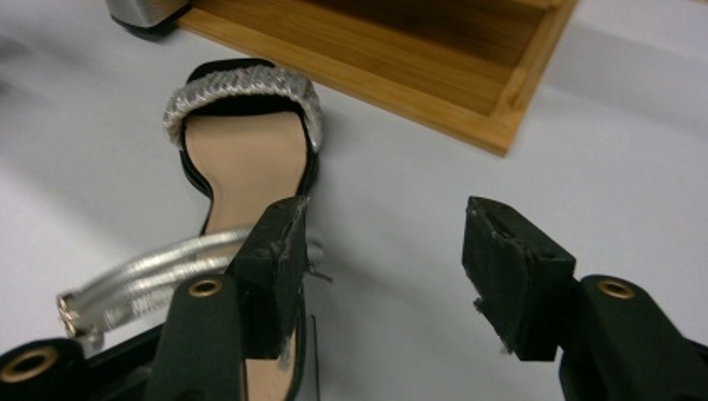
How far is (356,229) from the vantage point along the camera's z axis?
214mm

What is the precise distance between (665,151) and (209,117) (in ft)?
0.995

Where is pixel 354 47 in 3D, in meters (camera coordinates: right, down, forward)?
(0.001, -0.123, 0.293)

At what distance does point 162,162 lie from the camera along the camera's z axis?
0.799 ft

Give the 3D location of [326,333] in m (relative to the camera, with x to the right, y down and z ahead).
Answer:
(-0.014, 0.068, 0.185)

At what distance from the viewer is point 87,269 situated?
0.206 meters

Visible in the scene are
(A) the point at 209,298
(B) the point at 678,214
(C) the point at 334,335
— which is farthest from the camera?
(B) the point at 678,214

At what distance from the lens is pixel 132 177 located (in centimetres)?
23.8

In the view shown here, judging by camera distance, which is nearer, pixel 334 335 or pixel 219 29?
pixel 334 335

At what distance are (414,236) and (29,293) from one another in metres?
0.218

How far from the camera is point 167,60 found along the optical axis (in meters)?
0.298

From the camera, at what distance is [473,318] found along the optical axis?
186mm

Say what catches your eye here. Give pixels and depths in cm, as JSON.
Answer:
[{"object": "sandal", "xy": [242, 159], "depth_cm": 22.0}]

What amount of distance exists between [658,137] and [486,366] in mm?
201

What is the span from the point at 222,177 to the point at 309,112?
0.209 ft

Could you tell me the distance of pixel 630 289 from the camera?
6.5cm

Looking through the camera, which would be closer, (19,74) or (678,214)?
(678,214)

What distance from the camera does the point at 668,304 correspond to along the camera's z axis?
0.616 ft
